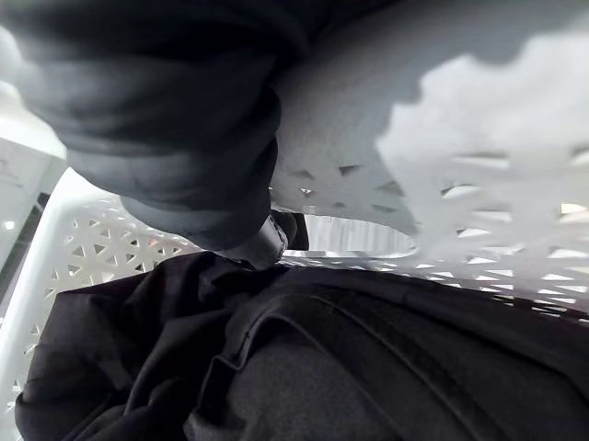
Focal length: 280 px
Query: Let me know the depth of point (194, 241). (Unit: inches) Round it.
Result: 3 inches
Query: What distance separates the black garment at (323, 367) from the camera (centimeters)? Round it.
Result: 10 centimeters
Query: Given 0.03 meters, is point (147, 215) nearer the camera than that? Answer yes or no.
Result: no
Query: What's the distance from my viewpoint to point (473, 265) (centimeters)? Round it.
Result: 10 centimeters
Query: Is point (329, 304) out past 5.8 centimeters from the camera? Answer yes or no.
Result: yes
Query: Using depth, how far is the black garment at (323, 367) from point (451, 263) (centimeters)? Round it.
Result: 6 centimeters
